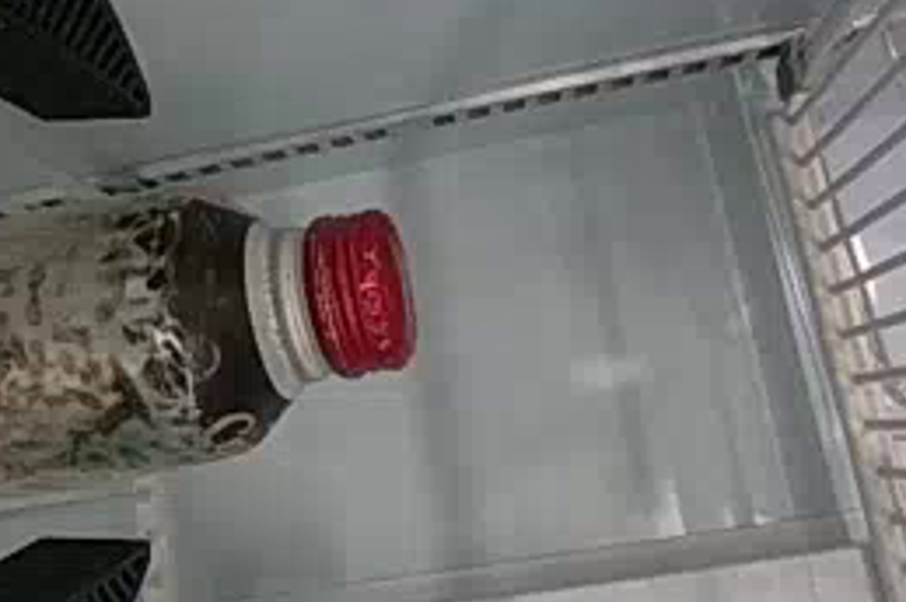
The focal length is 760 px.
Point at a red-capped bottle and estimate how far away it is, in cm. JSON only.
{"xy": [75, 348], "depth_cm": 15.2}
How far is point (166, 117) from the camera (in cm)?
26.9
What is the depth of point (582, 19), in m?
0.250
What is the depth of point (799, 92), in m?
0.281
